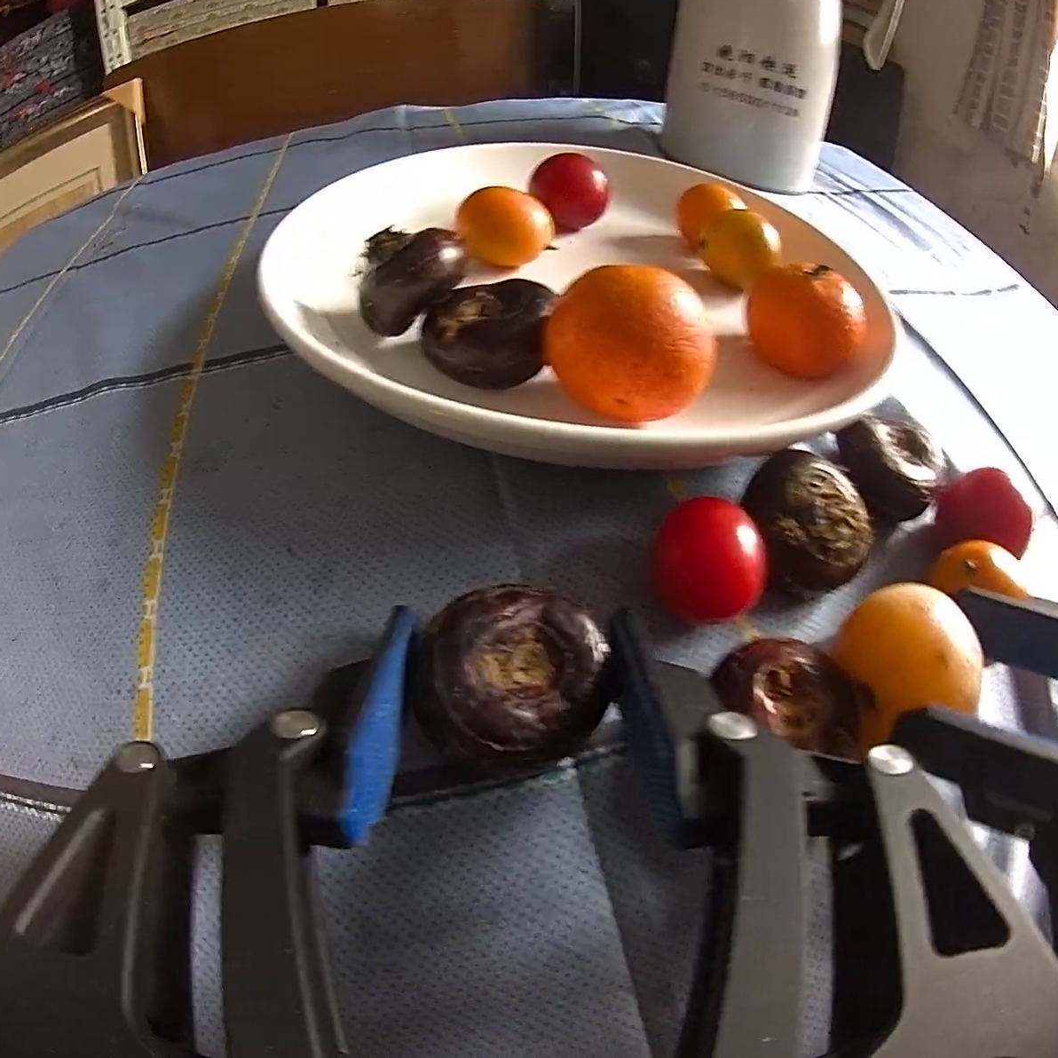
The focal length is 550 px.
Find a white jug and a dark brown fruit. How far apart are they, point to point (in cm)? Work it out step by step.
White jug: pixel (719, 74), depth: about 30.2 cm
Dark brown fruit: pixel (511, 682), depth: about 10.0 cm
Difference in the image plane: about 38.4 cm
Depth difference = 30.2 - 10.0 = 20.2 cm
Total distance = sqrt(difference in the image plane^2 + depth difference^2) = sqrt(38.4^2 + 20.2^2) = 43.4 cm
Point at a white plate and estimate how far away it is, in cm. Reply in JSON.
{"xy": [753, 406], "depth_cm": 16.8}
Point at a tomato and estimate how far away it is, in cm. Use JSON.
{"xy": [708, 550], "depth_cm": 11.8}
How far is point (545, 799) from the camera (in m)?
0.104
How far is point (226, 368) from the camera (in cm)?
19.2
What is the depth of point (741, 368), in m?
0.184
